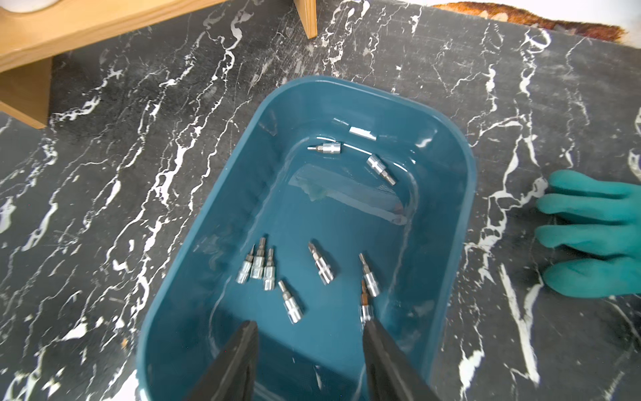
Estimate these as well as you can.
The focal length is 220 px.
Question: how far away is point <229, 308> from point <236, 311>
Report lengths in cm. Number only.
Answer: 0.7

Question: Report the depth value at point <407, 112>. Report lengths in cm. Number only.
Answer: 17.9

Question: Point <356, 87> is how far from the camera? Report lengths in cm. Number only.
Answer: 18.6

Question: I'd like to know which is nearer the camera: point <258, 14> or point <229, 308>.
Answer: point <229, 308>

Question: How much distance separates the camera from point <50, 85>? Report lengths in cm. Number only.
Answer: 30.6

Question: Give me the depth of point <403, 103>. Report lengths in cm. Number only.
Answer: 17.6

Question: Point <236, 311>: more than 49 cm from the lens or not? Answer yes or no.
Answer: No

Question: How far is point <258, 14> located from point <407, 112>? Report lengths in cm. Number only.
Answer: 26.5

